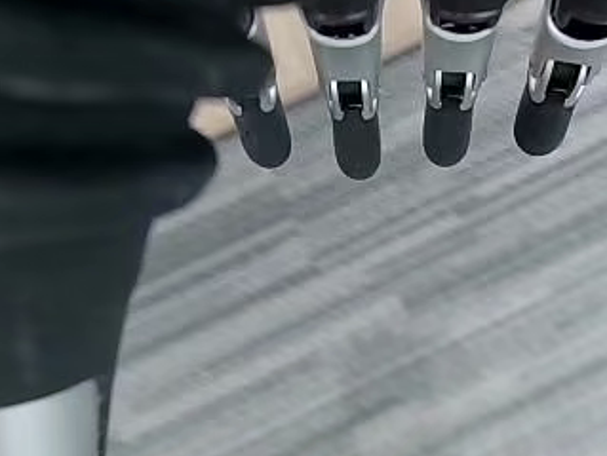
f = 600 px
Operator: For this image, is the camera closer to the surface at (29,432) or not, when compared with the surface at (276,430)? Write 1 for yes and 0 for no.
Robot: 1
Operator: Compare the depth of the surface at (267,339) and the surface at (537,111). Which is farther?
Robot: surface at (267,339)
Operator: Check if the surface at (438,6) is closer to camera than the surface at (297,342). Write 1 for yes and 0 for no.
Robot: 1
